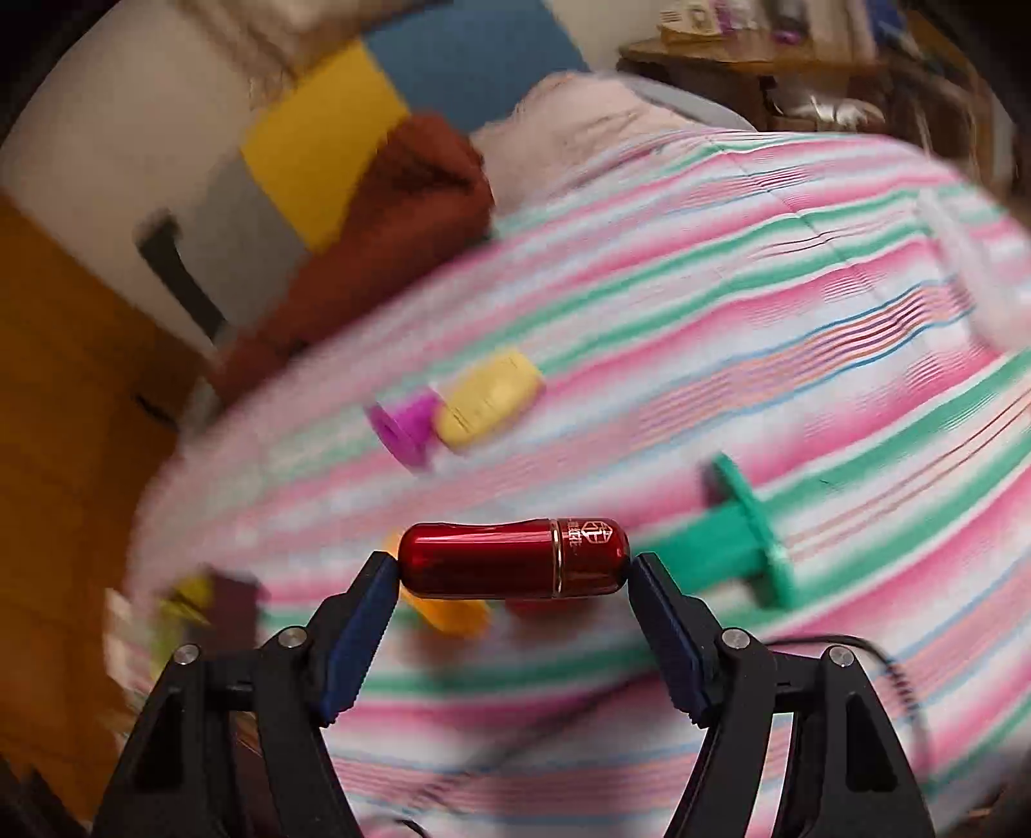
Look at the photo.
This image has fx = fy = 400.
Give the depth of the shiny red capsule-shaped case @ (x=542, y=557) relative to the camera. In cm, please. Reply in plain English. The shiny red capsule-shaped case @ (x=542, y=557) has a depth from the camera of 11.5 centimeters.
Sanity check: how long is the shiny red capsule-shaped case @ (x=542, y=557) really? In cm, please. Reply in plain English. The estimated length of the shiny red capsule-shaped case @ (x=542, y=557) is 7.1 centimeters.
